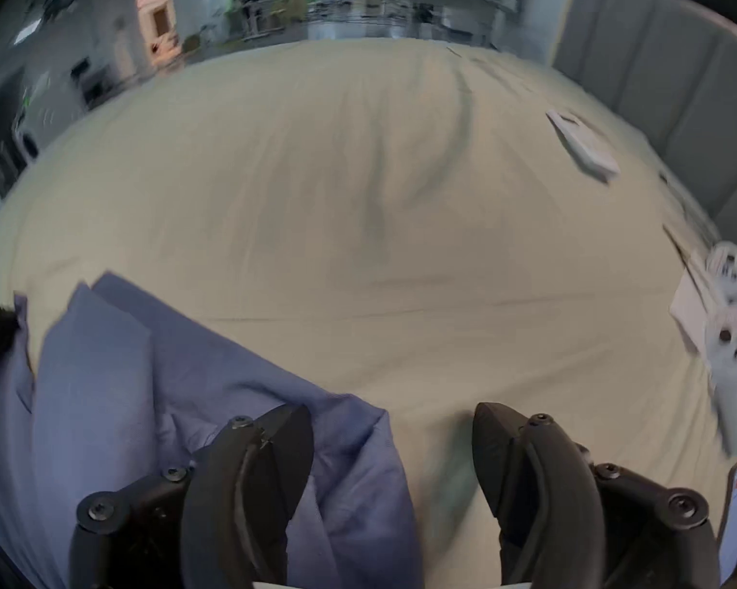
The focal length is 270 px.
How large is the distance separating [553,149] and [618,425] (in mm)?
242

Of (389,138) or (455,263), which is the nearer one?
(455,263)

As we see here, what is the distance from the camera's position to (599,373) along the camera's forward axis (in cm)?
9.9

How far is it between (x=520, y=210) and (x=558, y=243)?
0.032m

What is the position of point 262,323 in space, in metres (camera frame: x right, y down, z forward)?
(-0.046, 0.013, 0.112)

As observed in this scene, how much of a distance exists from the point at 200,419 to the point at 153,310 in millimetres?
58

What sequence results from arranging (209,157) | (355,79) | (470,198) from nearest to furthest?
(470,198) → (209,157) → (355,79)

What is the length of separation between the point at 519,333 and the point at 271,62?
0.532 meters

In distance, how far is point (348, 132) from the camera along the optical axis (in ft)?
0.628

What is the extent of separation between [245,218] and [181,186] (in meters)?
0.078

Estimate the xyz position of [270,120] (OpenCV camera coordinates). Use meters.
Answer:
(-0.092, -0.156, 0.207)

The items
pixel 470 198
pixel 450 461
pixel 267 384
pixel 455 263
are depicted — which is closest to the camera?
pixel 450 461

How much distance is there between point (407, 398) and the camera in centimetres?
9.8

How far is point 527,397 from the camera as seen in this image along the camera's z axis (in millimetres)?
96

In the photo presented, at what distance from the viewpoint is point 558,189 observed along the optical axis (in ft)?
0.542

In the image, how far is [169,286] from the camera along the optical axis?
121 millimetres

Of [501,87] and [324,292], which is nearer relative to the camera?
[324,292]

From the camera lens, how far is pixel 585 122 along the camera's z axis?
255mm

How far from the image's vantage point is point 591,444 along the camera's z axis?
8.3 cm

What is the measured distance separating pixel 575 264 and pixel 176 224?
0.245 meters

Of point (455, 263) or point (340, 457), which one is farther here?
point (455, 263)

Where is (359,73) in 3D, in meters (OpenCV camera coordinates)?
(-0.018, -0.287, 0.281)

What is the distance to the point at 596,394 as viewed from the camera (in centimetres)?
9.4
